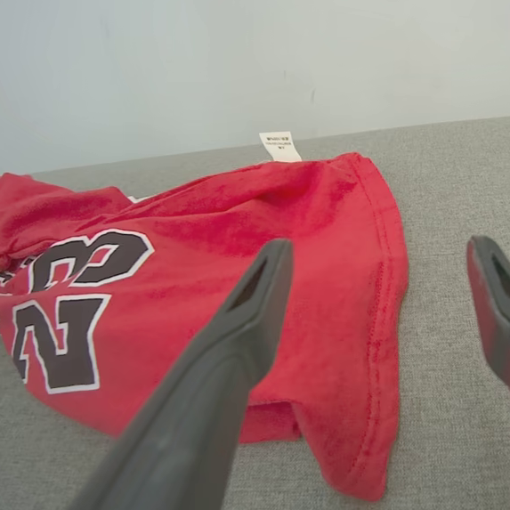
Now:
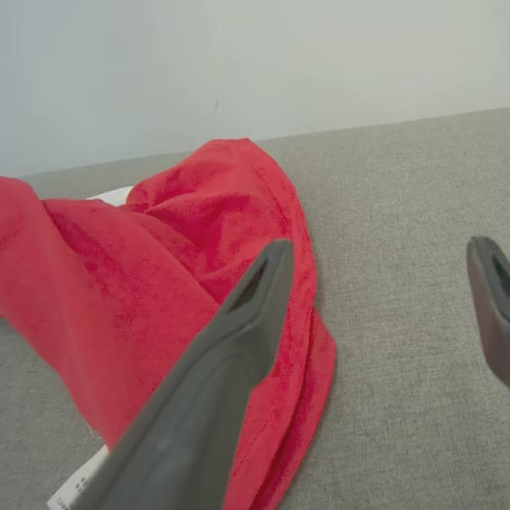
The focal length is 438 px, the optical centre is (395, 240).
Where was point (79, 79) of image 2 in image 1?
[188, 70]
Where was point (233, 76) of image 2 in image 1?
[332, 68]
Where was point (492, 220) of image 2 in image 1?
out of view
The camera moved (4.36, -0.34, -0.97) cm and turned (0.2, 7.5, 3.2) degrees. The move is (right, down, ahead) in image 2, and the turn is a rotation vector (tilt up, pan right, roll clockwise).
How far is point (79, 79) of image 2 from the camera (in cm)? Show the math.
In image 1: (188, 70)
Lens distortion: too large to triangulate
Depth ≈ 59.1 cm
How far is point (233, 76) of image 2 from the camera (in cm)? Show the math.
In image 1: (332, 68)
Lens distortion: small
Without the rotation = (332, 68) rotated by (-0.2, -7.5, -3.2) degrees = (262, 70)
Shift in x = 262 - 233 = 29 px
Pixels from centre = 262 - 395 = -133 px
Depth = (focal length · move right - pixels from centre · move ahead) / shift = (438 · 4.36 - (-133) · (-0.97)) / 29 = (1909.68 - 129.01) / 29 = 1780.67 / 29 = 61.4 cm
